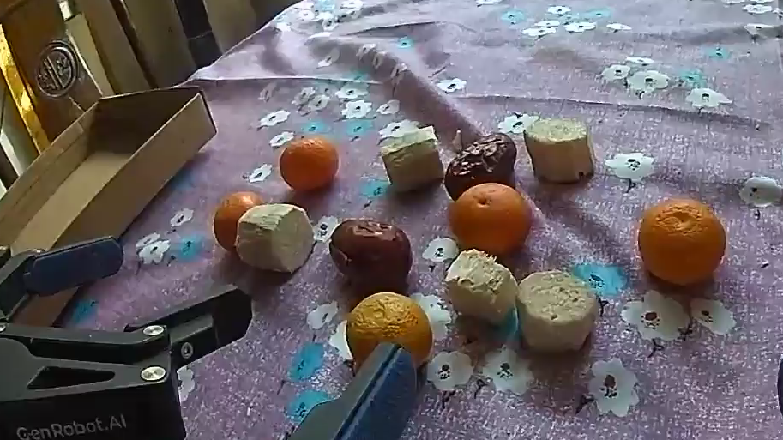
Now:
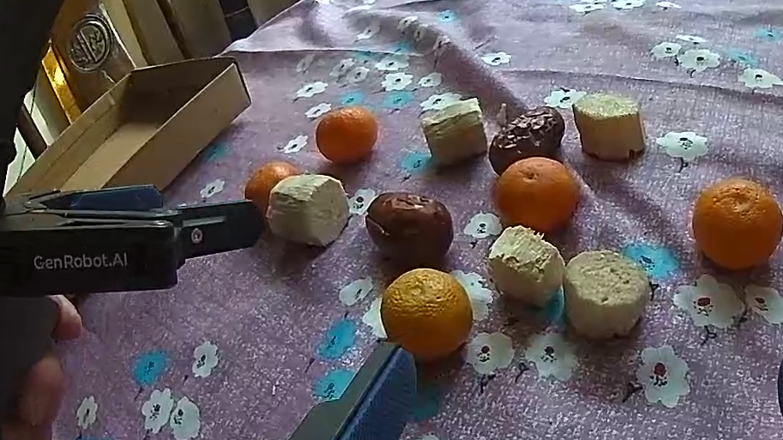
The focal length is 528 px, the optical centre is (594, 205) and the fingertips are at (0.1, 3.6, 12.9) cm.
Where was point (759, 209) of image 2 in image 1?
[701, 227]
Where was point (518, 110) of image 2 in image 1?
[472, 136]
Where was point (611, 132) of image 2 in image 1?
[560, 156]
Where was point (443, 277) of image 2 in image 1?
[403, 300]
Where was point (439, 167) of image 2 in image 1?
[398, 194]
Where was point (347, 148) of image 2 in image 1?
[310, 177]
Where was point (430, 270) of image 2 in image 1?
[390, 294]
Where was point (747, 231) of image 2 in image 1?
[689, 248]
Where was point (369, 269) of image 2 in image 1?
[334, 294]
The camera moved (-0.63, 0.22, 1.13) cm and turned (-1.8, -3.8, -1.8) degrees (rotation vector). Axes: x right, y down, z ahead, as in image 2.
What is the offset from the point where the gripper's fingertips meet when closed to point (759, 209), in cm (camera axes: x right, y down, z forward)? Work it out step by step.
Match in image 1: (701, 227)
Lens distortion: too large to triangulate
Depth ≈ 19.0 cm
Right of the camera ≈ 6.1 cm
Down from the camera ≈ 0.2 cm
From the fingertips = (right, down, depth) - fingertips = (6.1, 0.2, 19.0) - (0.1, 3.6, 12.9) = (6.0, -3.4, 6.1) cm
If I closed now, would that point be between the fingertips? no
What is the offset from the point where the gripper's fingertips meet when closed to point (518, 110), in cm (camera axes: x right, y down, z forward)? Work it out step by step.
Match in image 1: (472, 136)
Lens distortion: small
With the camera's turn undone = (472, 136) rotated by (1.8, 3.8, 1.8) degrees = (510, 117)
Shift in x = 510 - 518 = -8 px, too small to triangulate
Depth ≈ 28.7 cm
Right of the camera ≈ -4.2 cm
Down from the camera ≈ -5.3 cm
From the fingertips = (right, down, depth) - fingertips = (-4.2, -5.3, 28.7) - (0.1, 3.6, 12.9) = (-4.3, -8.9, 15.8) cm
If I closed now, would that point be between the fingertips? no
